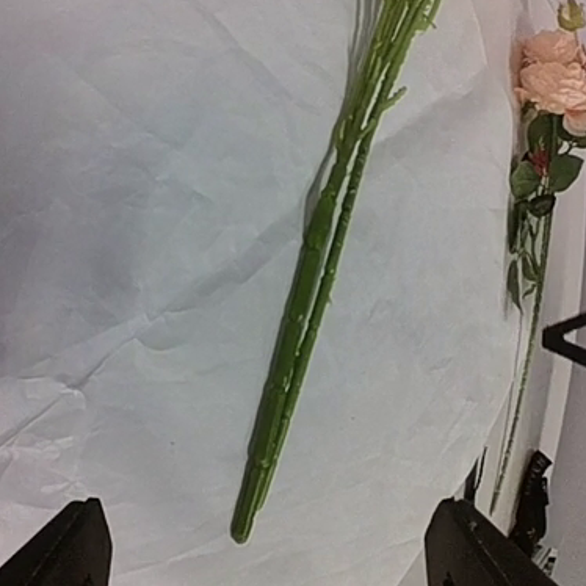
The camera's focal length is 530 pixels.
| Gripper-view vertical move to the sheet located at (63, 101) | Up. |
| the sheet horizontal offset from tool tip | Left: 5.8 cm. |
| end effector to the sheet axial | 7.6 cm. |
